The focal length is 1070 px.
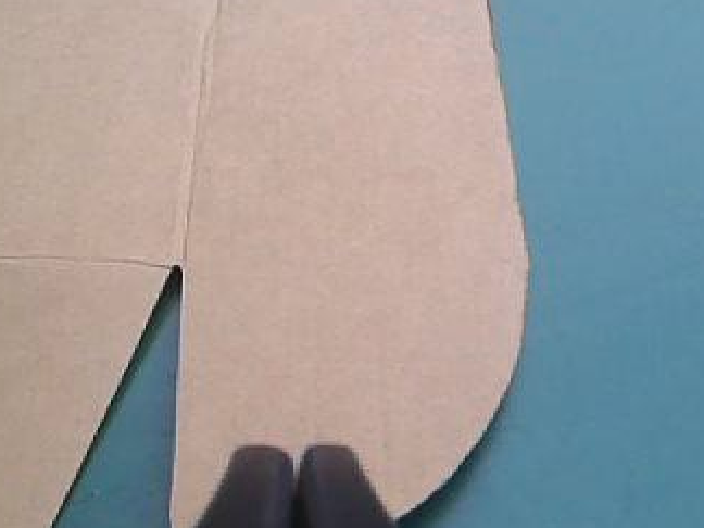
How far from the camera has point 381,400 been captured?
0.282 m

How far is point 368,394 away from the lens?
0.927 ft

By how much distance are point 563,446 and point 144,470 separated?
0.107 meters

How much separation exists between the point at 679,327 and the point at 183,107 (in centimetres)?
16.0

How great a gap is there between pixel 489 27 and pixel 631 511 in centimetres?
16.9

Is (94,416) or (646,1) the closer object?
(94,416)

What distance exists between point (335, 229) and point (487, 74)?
8.1 centimetres

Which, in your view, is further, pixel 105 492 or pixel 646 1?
pixel 646 1

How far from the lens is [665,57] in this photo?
0.361 m

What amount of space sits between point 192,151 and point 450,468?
123 millimetres

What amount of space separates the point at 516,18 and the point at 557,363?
0.436 feet

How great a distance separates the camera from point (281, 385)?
28.2cm

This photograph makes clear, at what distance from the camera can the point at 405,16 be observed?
1.195ft

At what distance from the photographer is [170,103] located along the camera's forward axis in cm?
33.3

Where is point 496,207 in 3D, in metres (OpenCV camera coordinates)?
(0.042, -0.017, 0.320)

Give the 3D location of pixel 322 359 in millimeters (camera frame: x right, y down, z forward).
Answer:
(-8, 26, 287)

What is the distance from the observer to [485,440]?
280 millimetres

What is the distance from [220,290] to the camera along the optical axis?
0.298 meters

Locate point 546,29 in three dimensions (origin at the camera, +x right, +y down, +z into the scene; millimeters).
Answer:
(65, -79, 365)

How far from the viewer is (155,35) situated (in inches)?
13.78
